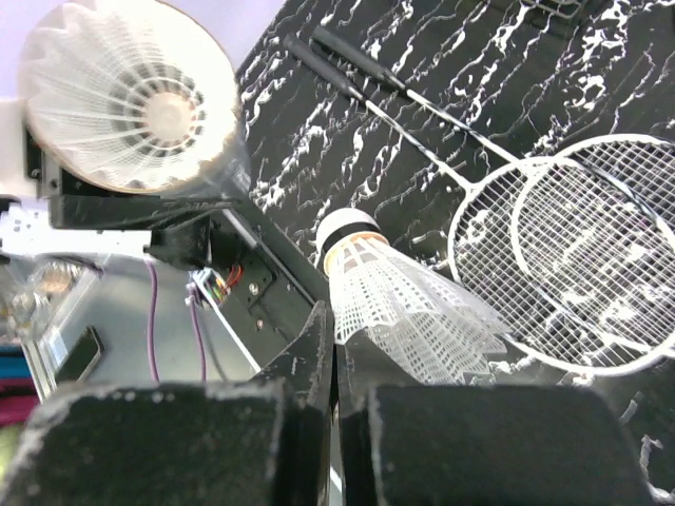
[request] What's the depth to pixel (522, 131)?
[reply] From the viewpoint of this photo, pixel (522, 131) is 48.9 centimetres away.
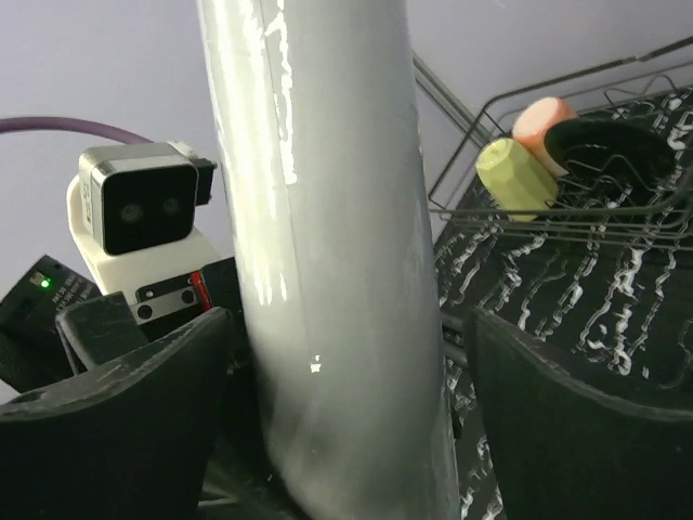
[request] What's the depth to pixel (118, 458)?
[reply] From the viewpoint of this photo, pixel (118, 458) is 7.7 centimetres away.
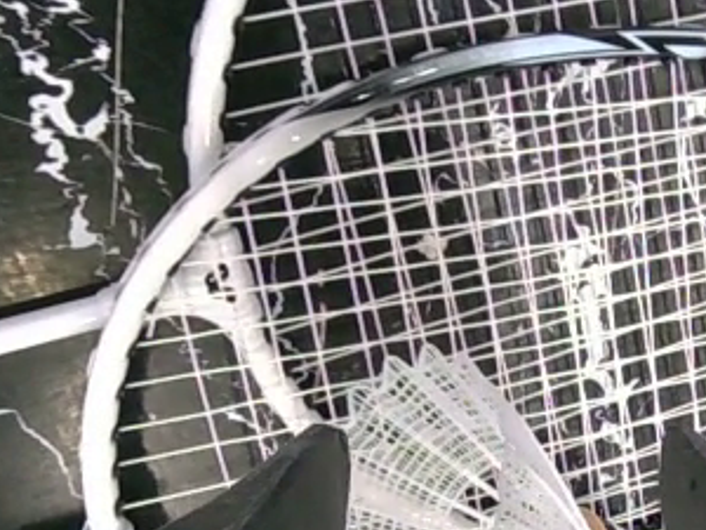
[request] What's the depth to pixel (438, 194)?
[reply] From the viewpoint of this photo, pixel (438, 194) is 21.1 centimetres away.
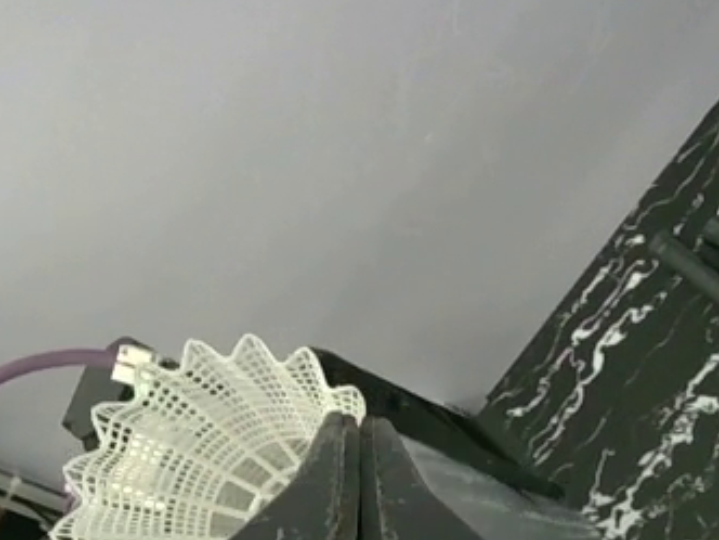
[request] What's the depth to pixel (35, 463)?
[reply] From the viewpoint of this photo, pixel (35, 463) is 87.4 centimetres away.
